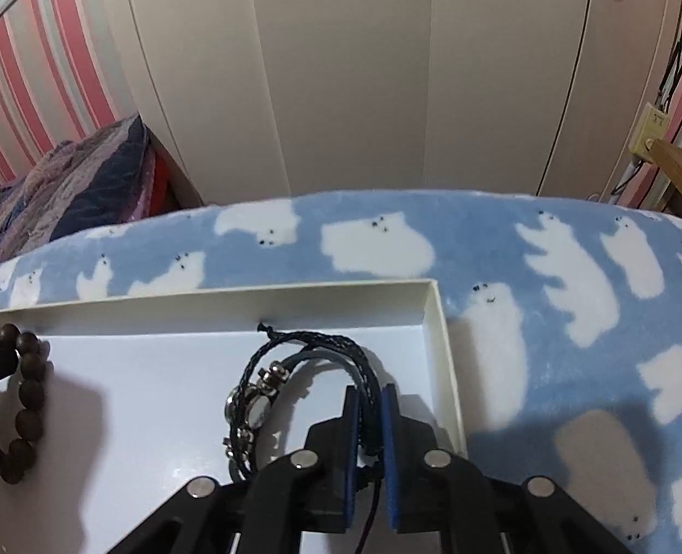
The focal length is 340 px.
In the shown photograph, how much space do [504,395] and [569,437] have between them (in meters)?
0.04

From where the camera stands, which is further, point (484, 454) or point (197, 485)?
point (484, 454)

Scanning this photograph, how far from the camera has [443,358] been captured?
123 mm

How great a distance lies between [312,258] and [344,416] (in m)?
0.10

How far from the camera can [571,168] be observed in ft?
2.87

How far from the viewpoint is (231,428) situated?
11.7cm

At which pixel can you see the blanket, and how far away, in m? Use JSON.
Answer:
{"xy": [613, 330], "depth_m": 0.137}

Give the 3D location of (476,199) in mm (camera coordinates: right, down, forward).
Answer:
(88, -52, 204)

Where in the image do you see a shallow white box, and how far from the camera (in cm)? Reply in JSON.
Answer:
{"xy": [444, 341], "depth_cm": 12.3}

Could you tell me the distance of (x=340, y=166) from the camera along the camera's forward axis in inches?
38.44

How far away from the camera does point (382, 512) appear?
4.18 inches

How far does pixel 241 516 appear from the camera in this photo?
0.194 ft

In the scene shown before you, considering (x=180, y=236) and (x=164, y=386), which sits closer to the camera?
(x=164, y=386)

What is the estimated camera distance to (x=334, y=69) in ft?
2.40

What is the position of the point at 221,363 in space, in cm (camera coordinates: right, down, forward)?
(-5.8, 4.0, 15.1)

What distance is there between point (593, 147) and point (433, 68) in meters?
0.58

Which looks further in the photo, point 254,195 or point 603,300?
point 254,195

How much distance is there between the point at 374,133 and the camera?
88.2 cm

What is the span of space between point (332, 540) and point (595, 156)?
1.20 meters
